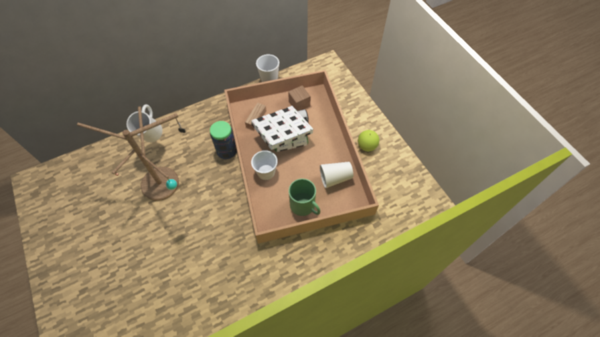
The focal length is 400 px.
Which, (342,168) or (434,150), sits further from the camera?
(434,150)

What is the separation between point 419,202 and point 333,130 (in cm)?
40.8

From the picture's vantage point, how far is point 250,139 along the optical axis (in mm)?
1483

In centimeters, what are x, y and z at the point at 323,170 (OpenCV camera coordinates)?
(8.0, 0.6, 138.7)

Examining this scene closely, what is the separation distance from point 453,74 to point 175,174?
1.081 m

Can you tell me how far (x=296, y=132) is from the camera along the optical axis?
1.380 metres

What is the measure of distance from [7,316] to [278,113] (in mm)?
1647

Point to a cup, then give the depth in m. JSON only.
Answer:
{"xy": [268, 65], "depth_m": 1.591}

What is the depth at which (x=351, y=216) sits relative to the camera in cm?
129.5

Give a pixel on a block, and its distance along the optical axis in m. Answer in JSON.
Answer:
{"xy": [255, 114], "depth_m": 1.499}

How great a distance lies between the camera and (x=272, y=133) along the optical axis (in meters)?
1.368

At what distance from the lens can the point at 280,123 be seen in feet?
4.610

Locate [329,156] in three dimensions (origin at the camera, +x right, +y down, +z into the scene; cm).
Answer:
(10.6, -4.5, 144.4)

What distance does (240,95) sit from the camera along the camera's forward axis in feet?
5.066

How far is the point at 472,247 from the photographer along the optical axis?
1869 mm

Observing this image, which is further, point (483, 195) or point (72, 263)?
point (72, 263)

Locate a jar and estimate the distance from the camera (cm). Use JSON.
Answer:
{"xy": [223, 140], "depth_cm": 133.7}

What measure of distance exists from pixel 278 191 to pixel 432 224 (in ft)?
2.233

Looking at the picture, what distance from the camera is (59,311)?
1185 mm

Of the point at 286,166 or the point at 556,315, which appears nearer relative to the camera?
the point at 286,166
